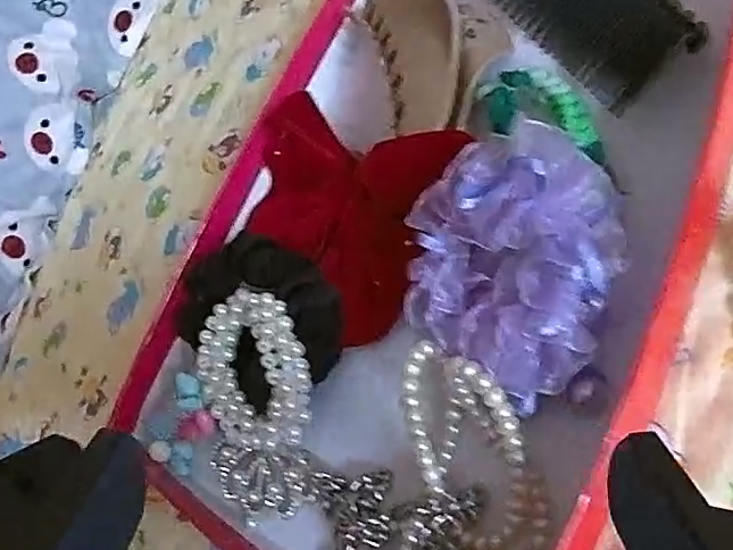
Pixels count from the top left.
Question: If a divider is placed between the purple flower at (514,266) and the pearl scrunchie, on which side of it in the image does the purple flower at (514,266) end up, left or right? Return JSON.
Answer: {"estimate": "right"}

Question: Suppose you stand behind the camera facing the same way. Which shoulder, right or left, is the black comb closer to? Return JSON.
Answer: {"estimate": "right"}

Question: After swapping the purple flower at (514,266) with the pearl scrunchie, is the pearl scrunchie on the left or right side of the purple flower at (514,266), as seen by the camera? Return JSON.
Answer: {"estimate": "right"}

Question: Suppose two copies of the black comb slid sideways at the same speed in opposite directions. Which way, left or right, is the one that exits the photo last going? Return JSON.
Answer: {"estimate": "left"}

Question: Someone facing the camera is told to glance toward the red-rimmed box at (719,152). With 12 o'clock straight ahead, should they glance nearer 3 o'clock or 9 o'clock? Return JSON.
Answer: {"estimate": "9 o'clock"}

